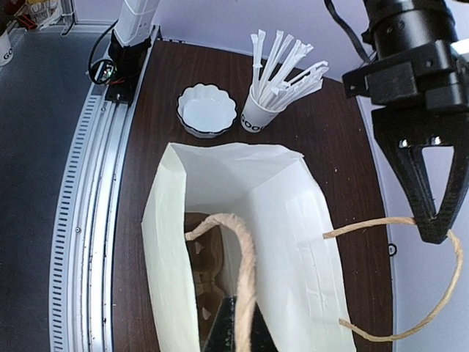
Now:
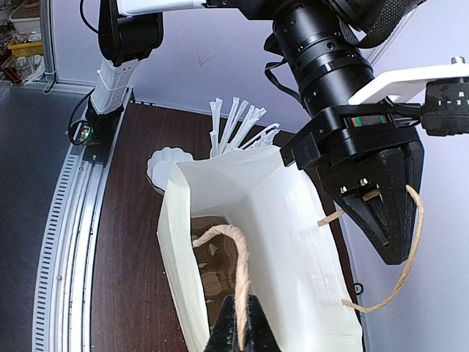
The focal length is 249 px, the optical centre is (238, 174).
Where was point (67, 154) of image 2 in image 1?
[88, 95]
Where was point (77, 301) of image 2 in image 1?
[97, 254]
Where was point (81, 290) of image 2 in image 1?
[102, 241]
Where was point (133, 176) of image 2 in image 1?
[161, 115]
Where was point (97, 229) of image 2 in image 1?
[120, 175]
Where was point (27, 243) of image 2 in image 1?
[43, 194]
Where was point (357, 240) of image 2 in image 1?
[396, 198]
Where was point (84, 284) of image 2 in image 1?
[106, 236]
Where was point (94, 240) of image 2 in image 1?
[117, 187]
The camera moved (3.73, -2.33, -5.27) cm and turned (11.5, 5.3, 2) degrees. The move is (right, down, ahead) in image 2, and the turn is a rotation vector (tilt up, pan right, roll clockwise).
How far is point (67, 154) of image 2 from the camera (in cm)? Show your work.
Same point in image 1: (88, 95)
Lens distortion: too large to triangulate
Estimated depth ≈ 54.6 cm
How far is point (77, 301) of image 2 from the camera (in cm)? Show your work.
Same point in image 1: (97, 254)
Lens distortion: too large to triangulate
Estimated depth ≈ 38.6 cm
